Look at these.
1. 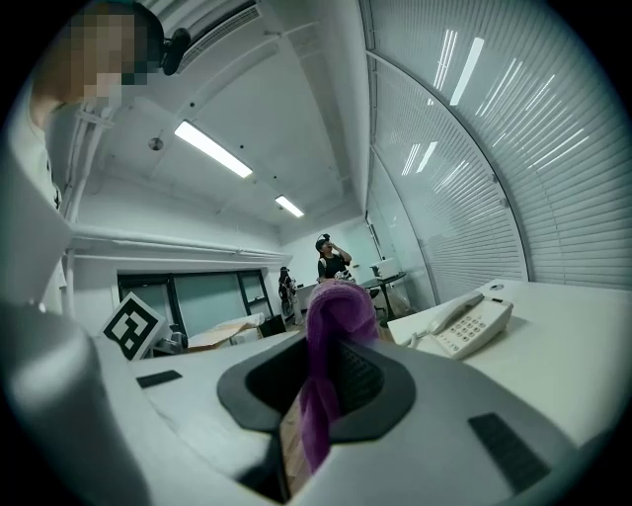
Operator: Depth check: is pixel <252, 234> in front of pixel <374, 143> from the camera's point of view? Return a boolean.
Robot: false
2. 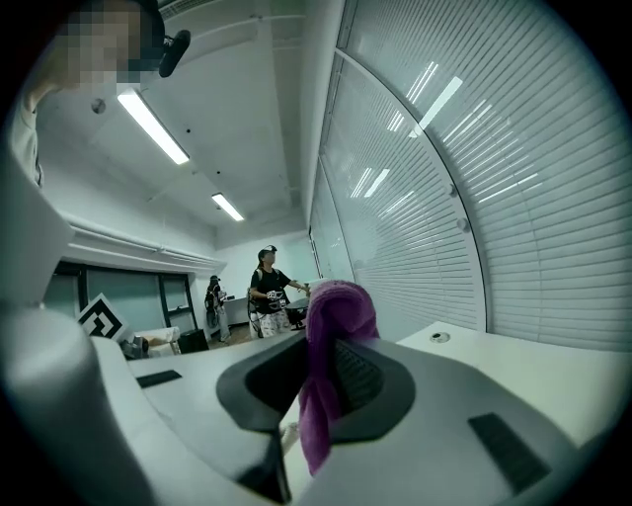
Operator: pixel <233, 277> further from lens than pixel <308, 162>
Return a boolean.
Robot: true
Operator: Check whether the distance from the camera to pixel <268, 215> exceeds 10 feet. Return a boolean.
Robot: true
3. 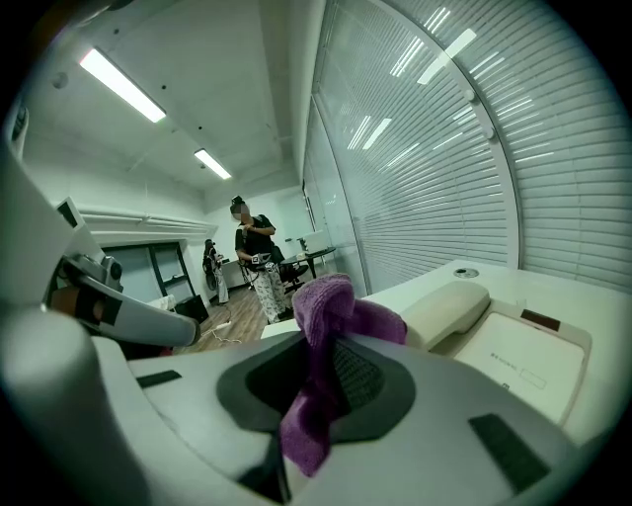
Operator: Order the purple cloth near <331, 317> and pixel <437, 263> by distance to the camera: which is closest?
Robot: the purple cloth near <331, 317>
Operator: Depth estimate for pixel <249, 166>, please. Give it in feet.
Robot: 12.0 feet
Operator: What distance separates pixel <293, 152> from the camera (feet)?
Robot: 11.3 feet
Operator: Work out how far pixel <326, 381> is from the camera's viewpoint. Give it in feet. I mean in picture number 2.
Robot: 0.3 feet
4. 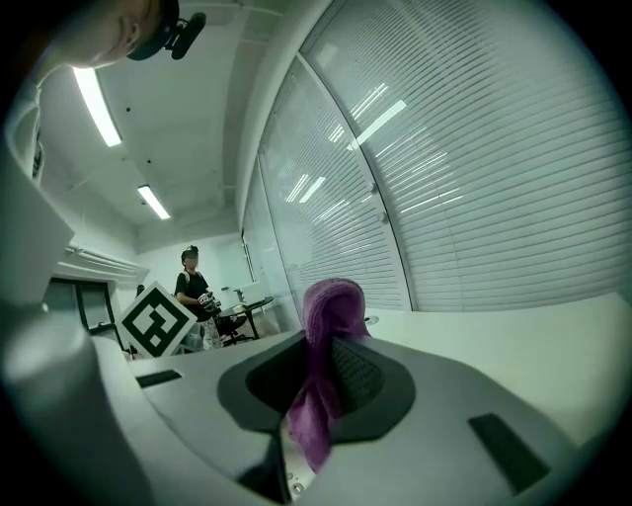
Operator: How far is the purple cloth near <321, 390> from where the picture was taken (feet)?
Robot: 0.3 feet
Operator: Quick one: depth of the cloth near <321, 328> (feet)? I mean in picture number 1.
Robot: 0.3 feet
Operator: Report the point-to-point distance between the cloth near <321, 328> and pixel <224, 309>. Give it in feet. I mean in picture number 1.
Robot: 11.7 feet
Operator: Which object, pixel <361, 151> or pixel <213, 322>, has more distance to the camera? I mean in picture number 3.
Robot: pixel <213, 322>
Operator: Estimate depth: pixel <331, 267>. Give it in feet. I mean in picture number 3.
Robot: 9.9 feet
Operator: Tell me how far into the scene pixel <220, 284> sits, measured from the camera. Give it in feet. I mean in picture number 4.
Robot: 11.6 feet
